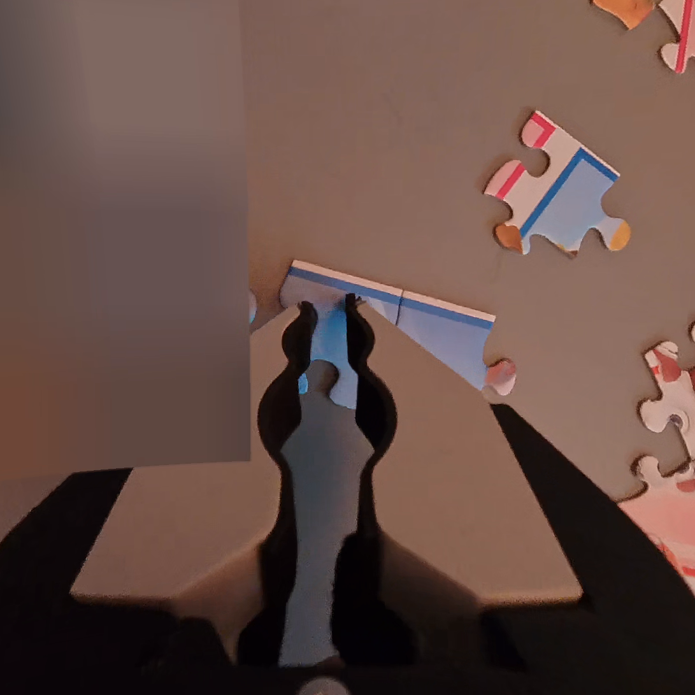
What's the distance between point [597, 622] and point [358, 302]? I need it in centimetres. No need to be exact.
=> 10 centimetres.
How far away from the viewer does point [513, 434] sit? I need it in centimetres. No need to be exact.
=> 9 centimetres.
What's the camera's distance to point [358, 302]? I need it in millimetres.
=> 144 millimetres.
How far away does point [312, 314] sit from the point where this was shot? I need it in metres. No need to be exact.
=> 0.14 metres.
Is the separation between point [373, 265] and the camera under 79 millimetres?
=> Nope.
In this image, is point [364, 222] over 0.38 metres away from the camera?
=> Nope.
